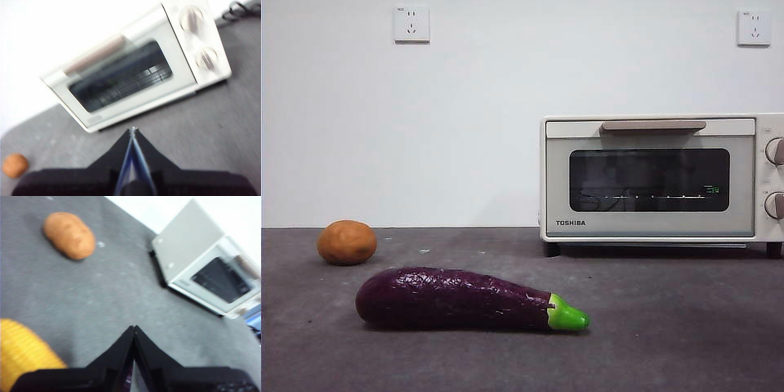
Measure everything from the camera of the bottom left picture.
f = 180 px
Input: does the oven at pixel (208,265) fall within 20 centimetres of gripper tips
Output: no
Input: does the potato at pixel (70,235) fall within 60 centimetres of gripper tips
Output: yes
